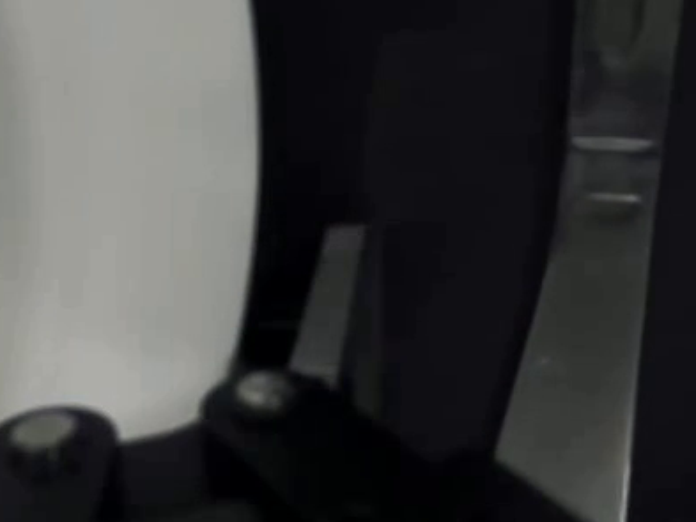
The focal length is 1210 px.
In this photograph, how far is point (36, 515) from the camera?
0.102 m

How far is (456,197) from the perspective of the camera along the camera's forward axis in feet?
0.516

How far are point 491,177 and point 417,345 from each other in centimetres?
2.5

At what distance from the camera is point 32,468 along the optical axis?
0.360 feet

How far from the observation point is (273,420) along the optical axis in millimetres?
113

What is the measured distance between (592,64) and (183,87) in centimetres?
5.4

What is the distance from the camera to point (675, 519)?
0.177 meters

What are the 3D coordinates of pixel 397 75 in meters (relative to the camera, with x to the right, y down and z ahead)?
(0.006, -0.024, 0.151)

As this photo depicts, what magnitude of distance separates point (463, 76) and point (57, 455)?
0.229 ft

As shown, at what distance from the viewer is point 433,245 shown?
0.524 feet

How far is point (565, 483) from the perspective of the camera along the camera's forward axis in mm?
174

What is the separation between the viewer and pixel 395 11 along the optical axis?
148mm

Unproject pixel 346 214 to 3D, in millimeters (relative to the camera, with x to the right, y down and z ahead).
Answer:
(0, -6, 158)

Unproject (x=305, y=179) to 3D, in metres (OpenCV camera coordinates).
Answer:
(-0.005, -0.011, 0.156)

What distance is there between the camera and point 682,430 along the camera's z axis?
17.1 cm
